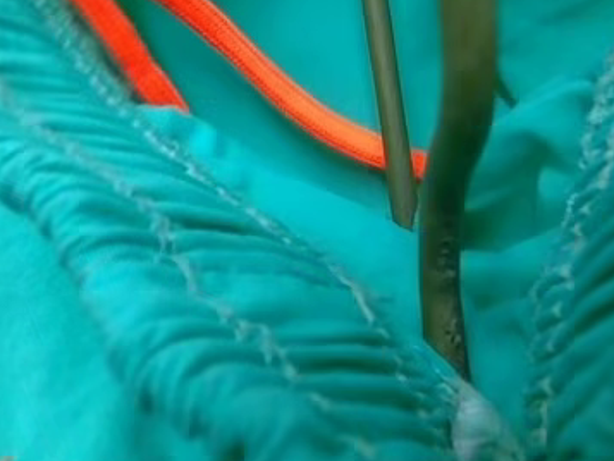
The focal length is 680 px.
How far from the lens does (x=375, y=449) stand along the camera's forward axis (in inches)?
3.00

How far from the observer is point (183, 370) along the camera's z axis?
78 millimetres

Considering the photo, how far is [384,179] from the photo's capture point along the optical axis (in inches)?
4.60

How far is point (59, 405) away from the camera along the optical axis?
5.25 inches

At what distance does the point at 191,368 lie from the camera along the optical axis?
0.079 m

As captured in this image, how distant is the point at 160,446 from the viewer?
127 mm

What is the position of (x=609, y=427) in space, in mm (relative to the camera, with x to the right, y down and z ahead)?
(34, 22, 76)

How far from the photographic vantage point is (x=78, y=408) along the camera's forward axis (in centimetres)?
13.2

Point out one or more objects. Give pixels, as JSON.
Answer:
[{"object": "wire hanger", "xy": [458, 54]}]

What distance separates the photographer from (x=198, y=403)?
77 mm
